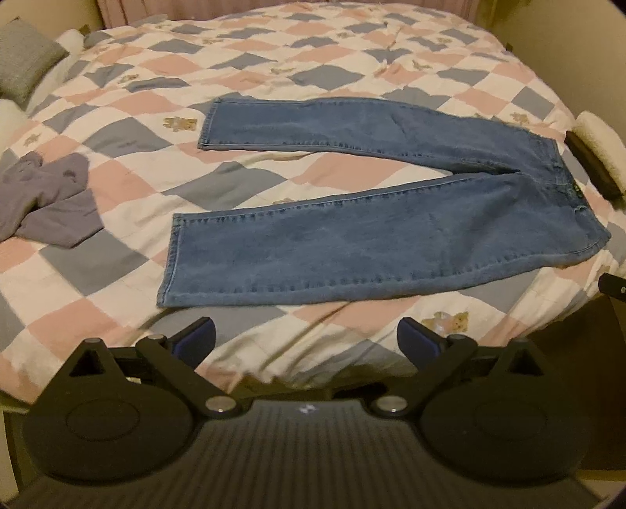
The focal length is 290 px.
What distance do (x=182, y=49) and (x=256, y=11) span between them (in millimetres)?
498

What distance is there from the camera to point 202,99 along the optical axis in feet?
2.053

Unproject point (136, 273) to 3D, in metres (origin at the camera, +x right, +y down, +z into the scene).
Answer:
(-0.282, 0.041, 0.411)

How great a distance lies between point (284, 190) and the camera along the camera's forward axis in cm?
49.8

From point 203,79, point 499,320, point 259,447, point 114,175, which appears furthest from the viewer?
point 203,79

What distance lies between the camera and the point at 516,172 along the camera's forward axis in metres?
0.497

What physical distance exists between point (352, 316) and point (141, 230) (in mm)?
370

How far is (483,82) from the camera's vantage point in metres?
0.707

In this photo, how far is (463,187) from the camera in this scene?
48.7cm

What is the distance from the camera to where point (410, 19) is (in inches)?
37.79

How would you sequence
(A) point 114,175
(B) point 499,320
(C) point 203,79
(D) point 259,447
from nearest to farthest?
1. (D) point 259,447
2. (B) point 499,320
3. (A) point 114,175
4. (C) point 203,79

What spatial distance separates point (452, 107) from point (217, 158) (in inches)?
24.06

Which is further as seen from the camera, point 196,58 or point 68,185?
point 196,58

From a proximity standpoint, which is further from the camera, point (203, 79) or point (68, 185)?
point (203, 79)

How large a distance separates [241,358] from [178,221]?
24.6 centimetres

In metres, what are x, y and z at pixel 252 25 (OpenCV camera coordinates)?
(-0.226, -0.885, 0.884)

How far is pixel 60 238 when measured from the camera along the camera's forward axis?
1.228ft

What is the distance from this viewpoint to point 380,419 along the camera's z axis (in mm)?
56

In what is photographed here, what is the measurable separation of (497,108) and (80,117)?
117.6cm

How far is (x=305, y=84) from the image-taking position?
0.673 metres

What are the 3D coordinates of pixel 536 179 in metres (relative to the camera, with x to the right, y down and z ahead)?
(0.527, -0.159, 0.504)

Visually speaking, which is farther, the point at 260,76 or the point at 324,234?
the point at 260,76

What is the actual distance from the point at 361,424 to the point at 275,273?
364 millimetres
